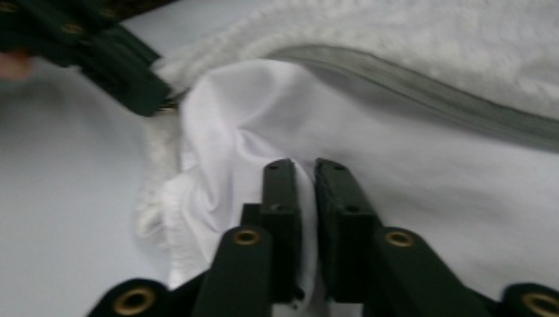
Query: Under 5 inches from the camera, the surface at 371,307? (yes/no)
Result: Yes
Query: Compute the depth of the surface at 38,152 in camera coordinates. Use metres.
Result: 0.197
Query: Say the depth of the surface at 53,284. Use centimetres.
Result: 14.2
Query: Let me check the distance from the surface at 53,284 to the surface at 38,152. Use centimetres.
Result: 9.5
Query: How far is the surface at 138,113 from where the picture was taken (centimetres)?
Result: 16.4
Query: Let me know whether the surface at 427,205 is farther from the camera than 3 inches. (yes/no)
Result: Yes
